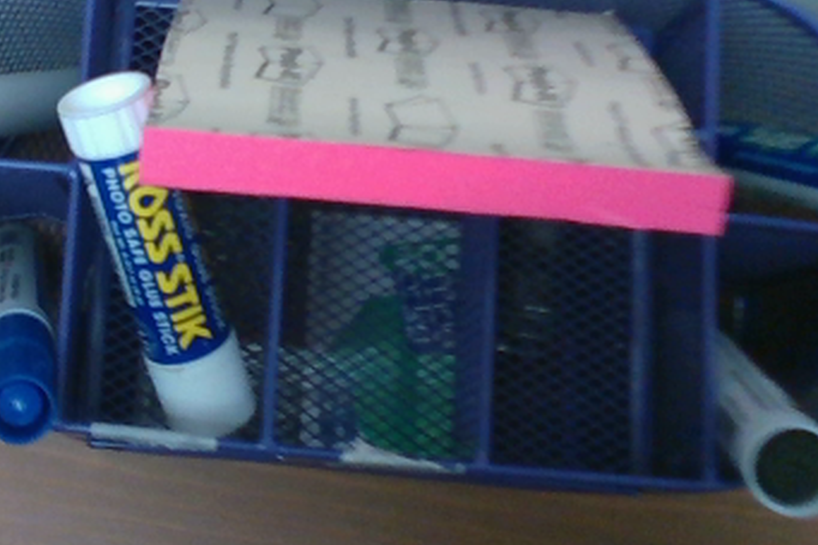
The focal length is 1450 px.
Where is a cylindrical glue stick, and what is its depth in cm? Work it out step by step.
Pixel: (193, 356)
Edges: (119, 270), (196, 244)
Span in pixels = sqrt((196 - 119)^2 + (270 - 244)^2) = 81 px
Physical span ≈ 1.7 cm
Depth = focal length * physical span / span in pixels = 1450 * 1.7 / 81 = 30.4 cm
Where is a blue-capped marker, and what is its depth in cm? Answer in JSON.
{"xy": [17, 349], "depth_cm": 29.0}
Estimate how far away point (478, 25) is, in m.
0.326
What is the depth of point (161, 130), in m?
0.261
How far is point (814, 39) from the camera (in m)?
0.328
